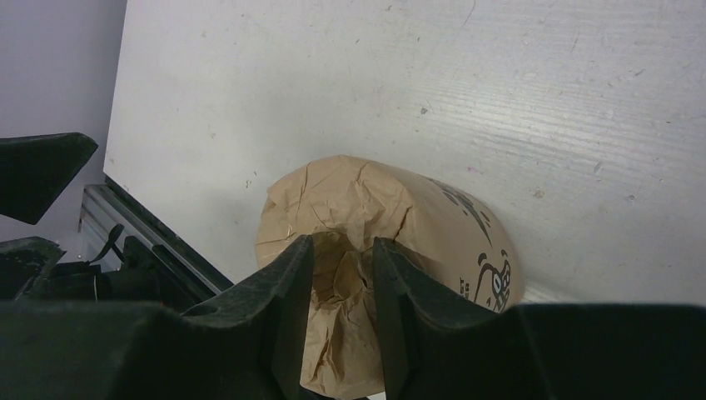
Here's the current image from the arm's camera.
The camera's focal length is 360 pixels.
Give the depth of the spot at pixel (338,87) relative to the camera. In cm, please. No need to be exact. 30 cm
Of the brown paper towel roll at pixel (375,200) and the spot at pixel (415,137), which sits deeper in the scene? The spot at pixel (415,137)
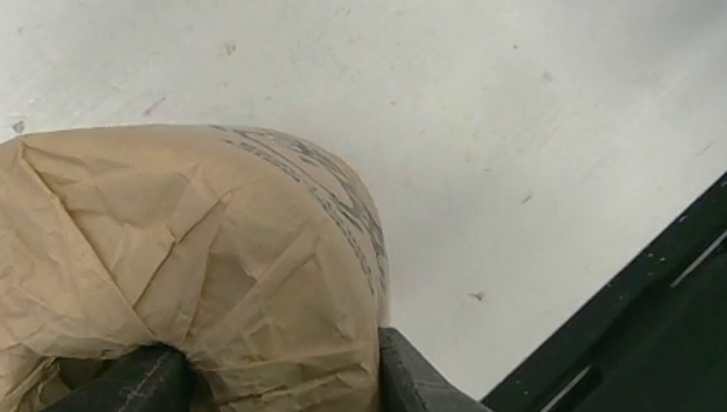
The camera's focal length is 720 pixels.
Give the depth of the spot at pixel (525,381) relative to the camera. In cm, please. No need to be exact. 33 cm
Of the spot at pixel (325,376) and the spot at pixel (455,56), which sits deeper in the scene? The spot at pixel (455,56)
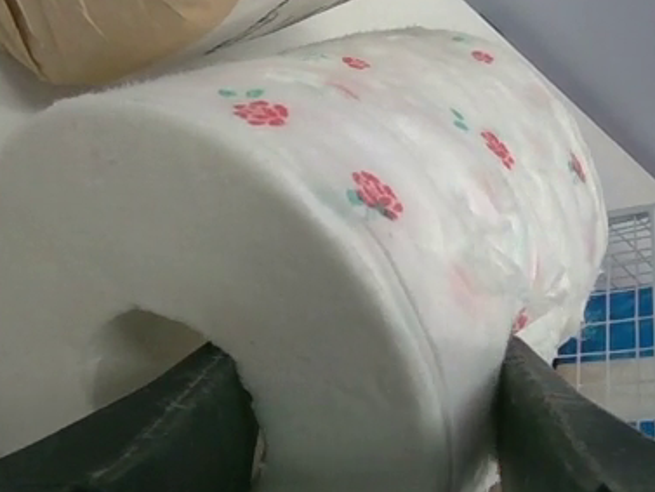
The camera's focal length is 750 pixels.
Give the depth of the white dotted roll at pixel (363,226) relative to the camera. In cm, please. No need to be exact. 11 cm
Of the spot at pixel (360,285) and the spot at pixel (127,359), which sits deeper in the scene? The spot at pixel (127,359)
